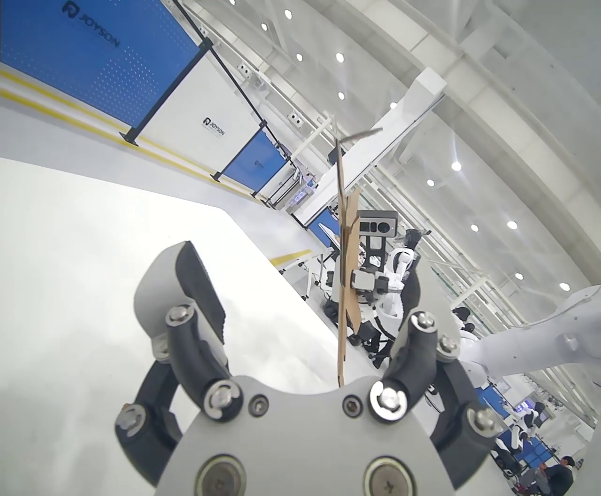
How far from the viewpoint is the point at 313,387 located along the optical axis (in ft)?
1.40

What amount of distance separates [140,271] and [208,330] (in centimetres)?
29.9

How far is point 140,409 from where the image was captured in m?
0.07

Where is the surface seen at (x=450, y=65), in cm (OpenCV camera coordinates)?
(212.7, -270.3, 311.0)

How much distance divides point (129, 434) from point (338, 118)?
6.34 m

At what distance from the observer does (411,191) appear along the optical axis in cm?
553.6

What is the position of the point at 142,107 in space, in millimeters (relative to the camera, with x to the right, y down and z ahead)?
(-1435, -1231, 1873)

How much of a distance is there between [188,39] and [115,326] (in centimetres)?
240.4

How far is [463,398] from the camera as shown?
69mm

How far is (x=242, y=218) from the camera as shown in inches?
121.50

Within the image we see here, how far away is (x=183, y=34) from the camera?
1.63 m

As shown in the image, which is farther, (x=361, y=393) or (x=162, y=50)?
(x=162, y=50)

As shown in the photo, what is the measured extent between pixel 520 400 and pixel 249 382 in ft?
22.04

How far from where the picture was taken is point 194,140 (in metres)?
2.61

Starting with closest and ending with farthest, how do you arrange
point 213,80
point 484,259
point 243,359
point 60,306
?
point 60,306 → point 243,359 → point 213,80 → point 484,259

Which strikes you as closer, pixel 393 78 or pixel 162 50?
pixel 162 50

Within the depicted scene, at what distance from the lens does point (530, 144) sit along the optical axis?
119.31 inches

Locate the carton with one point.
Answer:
(345, 244)
